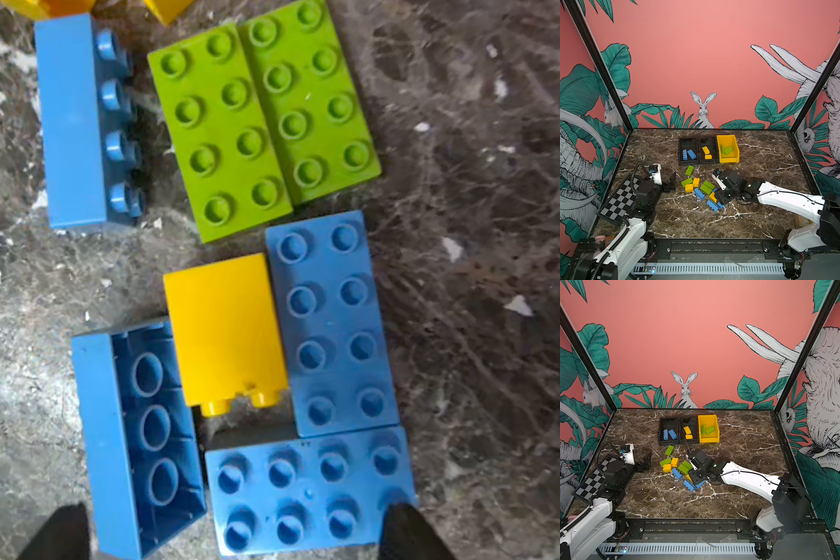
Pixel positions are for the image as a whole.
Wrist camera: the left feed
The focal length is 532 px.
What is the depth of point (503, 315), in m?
0.18
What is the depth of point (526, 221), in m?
0.18
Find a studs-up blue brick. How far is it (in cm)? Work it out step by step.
Pixel: (305, 493)
Opposite edges: (212, 508), (413, 480)
Apparent span = √((413 − 212)² + (508 − 480)²) = 203 px
True span ≈ 6.4 cm
Distance from the camera = focal length × true span ÷ apparent span = 532 × 6.4 ÷ 203 = 16.8 cm
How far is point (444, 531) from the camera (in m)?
0.18
